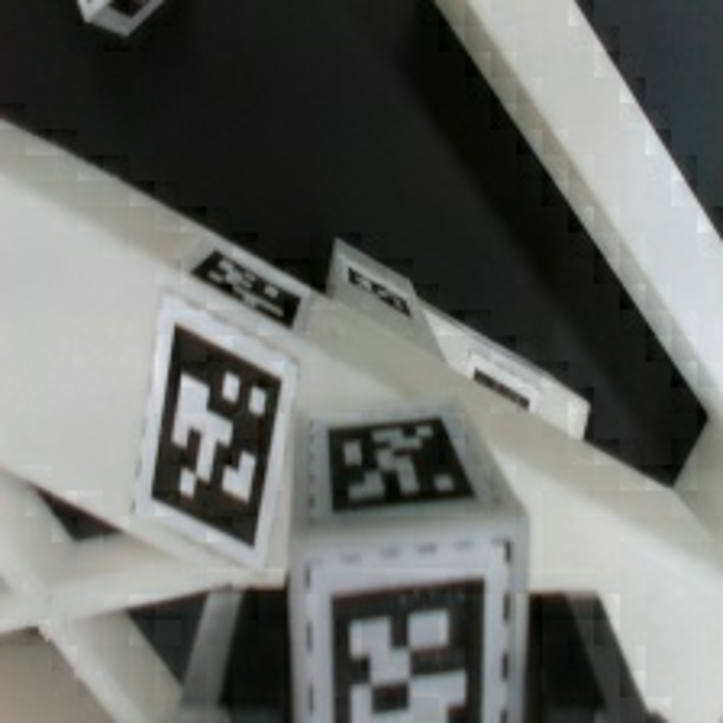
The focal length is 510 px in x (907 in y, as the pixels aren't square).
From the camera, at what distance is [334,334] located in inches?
4.07

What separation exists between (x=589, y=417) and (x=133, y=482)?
0.569 ft

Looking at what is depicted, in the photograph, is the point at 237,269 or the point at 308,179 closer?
the point at 237,269

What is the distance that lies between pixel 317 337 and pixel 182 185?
107 millimetres

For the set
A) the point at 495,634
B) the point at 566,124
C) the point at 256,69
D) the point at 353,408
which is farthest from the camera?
the point at 256,69

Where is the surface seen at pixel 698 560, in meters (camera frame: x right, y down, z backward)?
(0.072, 0.025, -0.111)

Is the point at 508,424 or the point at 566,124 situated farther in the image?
the point at 566,124

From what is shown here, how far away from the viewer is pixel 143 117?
180 millimetres

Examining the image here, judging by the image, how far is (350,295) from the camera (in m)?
0.149

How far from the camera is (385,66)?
18.3 centimetres

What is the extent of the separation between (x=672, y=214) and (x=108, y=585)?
17.4 cm

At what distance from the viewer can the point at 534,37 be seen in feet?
0.508

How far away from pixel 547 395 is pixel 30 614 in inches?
6.60

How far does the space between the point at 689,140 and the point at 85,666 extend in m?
0.220

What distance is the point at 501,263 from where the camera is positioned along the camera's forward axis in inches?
7.71

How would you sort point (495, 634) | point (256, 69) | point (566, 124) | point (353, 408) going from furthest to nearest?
1. point (256, 69)
2. point (566, 124)
3. point (353, 408)
4. point (495, 634)

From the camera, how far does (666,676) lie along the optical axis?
0.113 m

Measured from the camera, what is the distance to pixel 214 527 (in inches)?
3.87

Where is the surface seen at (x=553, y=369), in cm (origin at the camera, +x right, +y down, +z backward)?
(7.4, 0.3, -20.3)

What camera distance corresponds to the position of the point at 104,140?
0.590ft

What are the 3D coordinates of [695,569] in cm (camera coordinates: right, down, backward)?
(7.1, 2.6, -11.0)

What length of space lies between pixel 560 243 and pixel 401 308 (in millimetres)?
78

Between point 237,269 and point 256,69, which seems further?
point 256,69
